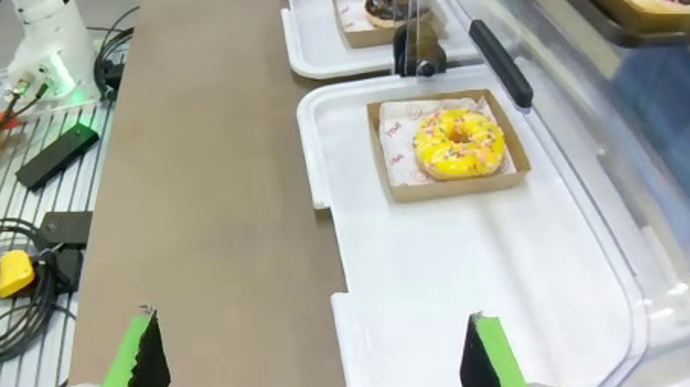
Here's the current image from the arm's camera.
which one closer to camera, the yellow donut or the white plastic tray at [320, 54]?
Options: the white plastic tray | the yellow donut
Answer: the yellow donut
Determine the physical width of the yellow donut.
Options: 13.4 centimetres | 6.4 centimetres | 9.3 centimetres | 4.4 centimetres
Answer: 9.3 centimetres
